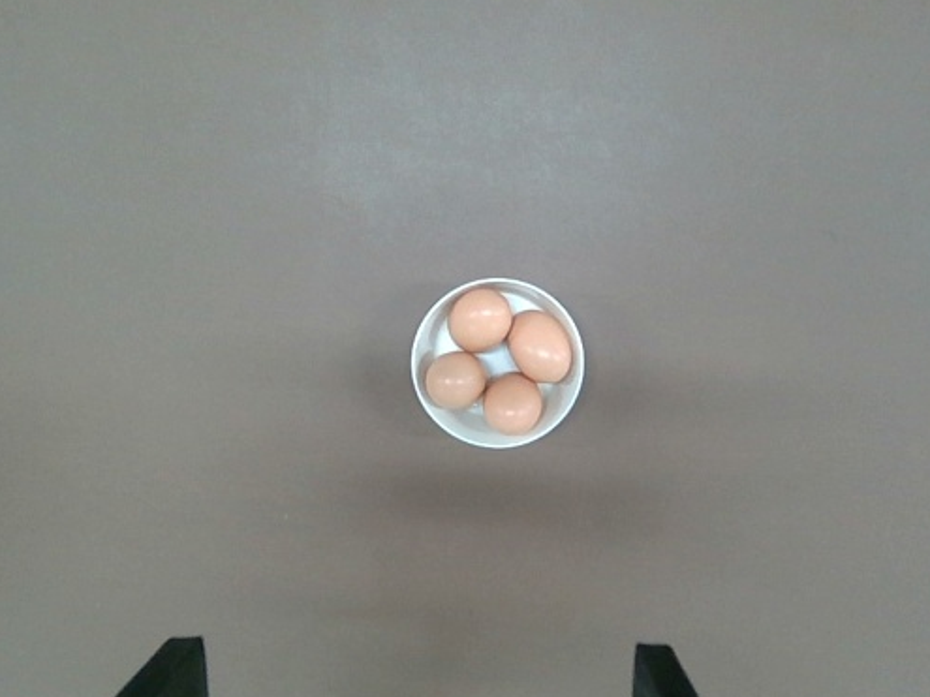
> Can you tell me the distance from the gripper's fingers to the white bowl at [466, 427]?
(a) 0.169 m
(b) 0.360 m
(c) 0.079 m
(b)
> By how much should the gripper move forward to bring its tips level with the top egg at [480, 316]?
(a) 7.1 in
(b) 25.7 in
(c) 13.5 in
(c)
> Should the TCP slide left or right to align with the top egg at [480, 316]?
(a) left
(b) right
(b)
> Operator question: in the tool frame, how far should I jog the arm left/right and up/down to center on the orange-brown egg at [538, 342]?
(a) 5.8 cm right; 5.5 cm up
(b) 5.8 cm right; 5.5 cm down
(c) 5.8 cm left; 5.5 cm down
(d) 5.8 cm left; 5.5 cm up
(a)
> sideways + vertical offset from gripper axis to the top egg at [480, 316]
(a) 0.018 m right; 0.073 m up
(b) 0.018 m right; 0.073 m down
(a)
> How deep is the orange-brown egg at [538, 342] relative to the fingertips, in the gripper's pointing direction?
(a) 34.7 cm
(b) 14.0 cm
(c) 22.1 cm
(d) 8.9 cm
(a)
